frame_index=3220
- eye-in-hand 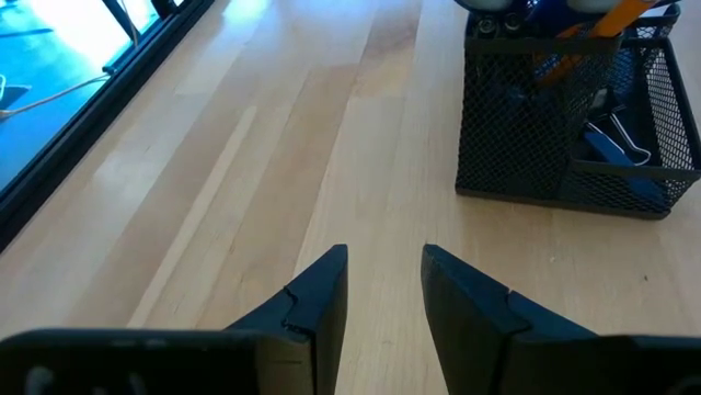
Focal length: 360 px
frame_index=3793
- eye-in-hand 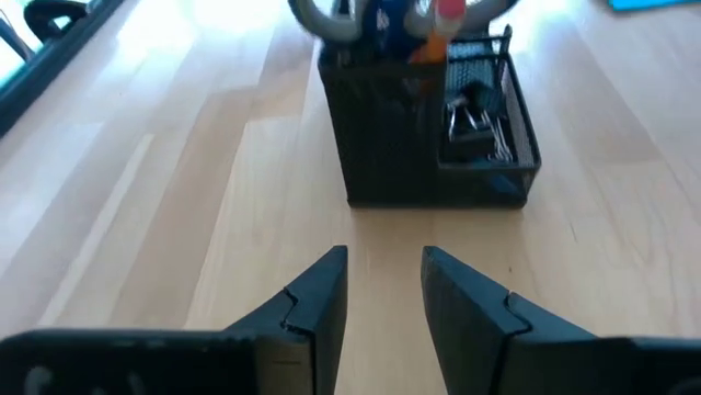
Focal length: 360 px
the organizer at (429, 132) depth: 17.5 centimeters
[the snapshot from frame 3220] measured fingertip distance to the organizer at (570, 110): 11.3 centimeters
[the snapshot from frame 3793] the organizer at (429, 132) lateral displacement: Right by 2.7 centimeters
